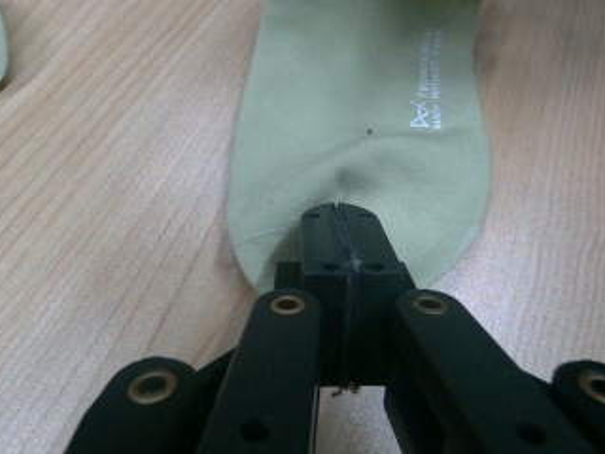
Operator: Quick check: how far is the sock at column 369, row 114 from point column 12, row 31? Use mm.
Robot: around 132 millimeters
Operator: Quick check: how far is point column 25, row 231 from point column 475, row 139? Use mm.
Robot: around 138 millimeters
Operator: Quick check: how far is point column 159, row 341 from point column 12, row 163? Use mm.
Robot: around 73 millimeters
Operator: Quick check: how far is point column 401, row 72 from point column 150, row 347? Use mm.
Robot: around 119 millimeters
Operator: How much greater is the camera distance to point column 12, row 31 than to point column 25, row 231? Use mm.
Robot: around 33 millimeters
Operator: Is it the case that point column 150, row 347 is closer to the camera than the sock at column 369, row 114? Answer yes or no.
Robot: yes
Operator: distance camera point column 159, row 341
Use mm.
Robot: around 101 millimeters
